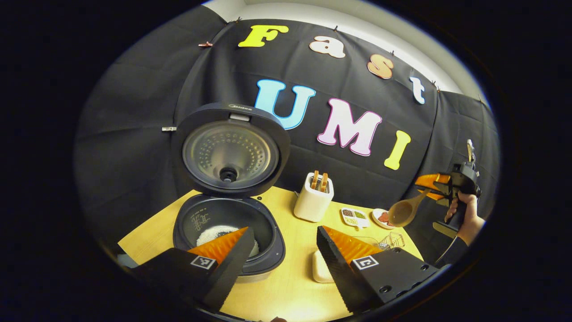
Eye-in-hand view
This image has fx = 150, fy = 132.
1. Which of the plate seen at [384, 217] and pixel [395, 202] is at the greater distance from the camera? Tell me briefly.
Pixel [395, 202], it's more distant.
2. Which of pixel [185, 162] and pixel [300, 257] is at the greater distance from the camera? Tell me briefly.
Pixel [300, 257], it's more distant.
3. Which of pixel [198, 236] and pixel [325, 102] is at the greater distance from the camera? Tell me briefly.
Pixel [325, 102], it's more distant.
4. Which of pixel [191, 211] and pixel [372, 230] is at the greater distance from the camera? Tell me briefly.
Pixel [372, 230], it's more distant.
